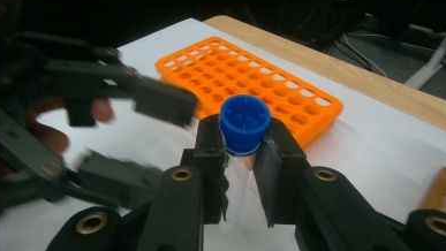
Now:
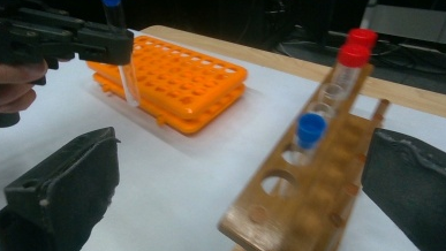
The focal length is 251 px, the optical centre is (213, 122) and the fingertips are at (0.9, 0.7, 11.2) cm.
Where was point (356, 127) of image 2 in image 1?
out of view
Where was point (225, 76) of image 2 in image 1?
[317, 109]
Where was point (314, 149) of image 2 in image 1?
out of view
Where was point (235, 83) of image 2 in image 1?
[329, 120]
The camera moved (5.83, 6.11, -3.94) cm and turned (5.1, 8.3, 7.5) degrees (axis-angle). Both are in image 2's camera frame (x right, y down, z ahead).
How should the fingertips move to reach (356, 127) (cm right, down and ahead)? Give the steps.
Same point in image 1: out of view, so can't triangulate
Depth ≈ 29.3 cm
Right of the camera = (x − centre x) × depth ÷ focal length = (356 − 213) × 29.3 ÷ 251 = 16.7 cm
Down from the camera = (y − centre y) × depth ÷ focal length = (127 − 122) × 29.3 ÷ 251 = 0.6 cm
Offset = (right, down, depth) − fingertips = (16.7, 0.6, 29.3) − (0.9, 0.7, 11.2) = (15.8, -0.1, 18.1) cm
Between the fingers? no
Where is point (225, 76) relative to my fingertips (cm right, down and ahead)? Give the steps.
Same point in image 1: (317, 109)
Lens distortion: small
Corrected for the turn = (317, 109) rotated by (-5.1, -8.3, -7.5) degrees = (275, 121)
Shift in x = 275 − 225 = 50 px
Pixels from centre = 275 − 213 = 62 px
Depth = (focal length × move right − pixels from centre × move ahead) ÷ shift = (251 × 5.83 − 62 × (-3.94)) ÷ 50 = (1463.33 − (-244.28)) ÷ 50 = 1707.61 ÷ 50 = 34.2 cm
Right of the camera = (x − centre x) × depth ÷ focal length = (225 − 213) × 34.2 ÷ 251 = 1.6 cm
Down from the camera = (y − centre y) × depth ÷ focal length = (76 − 122) × 34.2 ÷ 251 = -6.3 cm
Offset = (right, down, depth) − fingertips = (1.6, -6.3, 34.2) − (0.9, 0.7, 11.2) = (0.7, -7.0, 23.0) cm
Between the fingers? no
